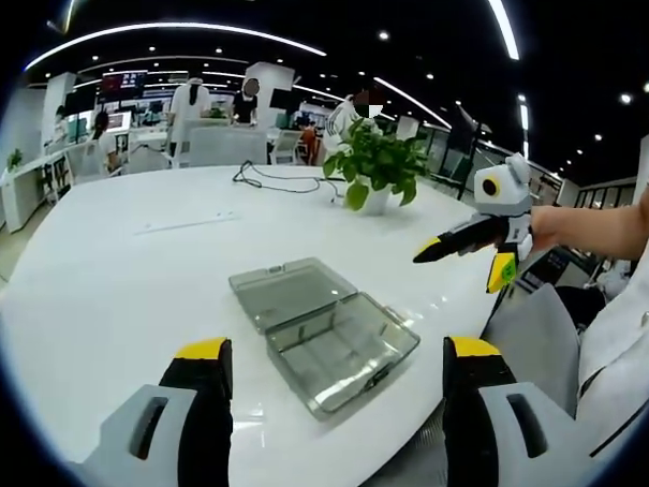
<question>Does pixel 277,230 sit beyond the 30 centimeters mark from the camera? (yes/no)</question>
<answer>yes</answer>
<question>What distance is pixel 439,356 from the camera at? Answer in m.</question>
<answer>approximately 0.285 meters</answer>
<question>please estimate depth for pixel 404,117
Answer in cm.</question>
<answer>approximately 471.1 centimeters</answer>
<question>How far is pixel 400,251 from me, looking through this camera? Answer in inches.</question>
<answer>approximately 22.6 inches</answer>
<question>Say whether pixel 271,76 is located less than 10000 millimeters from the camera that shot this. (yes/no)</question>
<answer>yes</answer>
